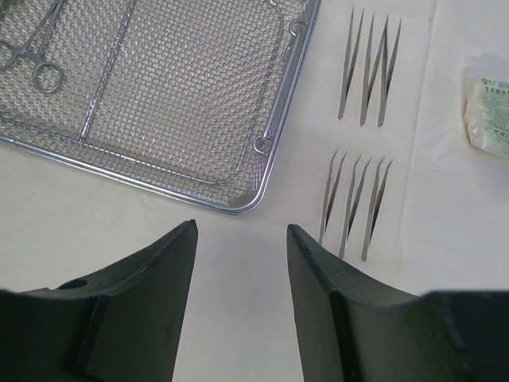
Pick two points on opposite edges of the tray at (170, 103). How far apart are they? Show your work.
Physical size: about 23.3 cm
Edges: (48, 40), (287, 111)
Apparent size = sqrt((287 - 48)^2 + (111 - 40)^2) = 249 px
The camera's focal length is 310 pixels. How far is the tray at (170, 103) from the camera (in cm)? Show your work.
Depth = focal length * physical size / apparent size = 310 * 23.3 / 249 = 29.0 cm
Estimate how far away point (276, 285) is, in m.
0.33
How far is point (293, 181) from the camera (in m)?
0.34
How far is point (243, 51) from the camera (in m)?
0.33
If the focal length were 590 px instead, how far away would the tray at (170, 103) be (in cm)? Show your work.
Depth = focal length * physical size / apparent size = 590 * 23.3 / 249 = 55.2 cm
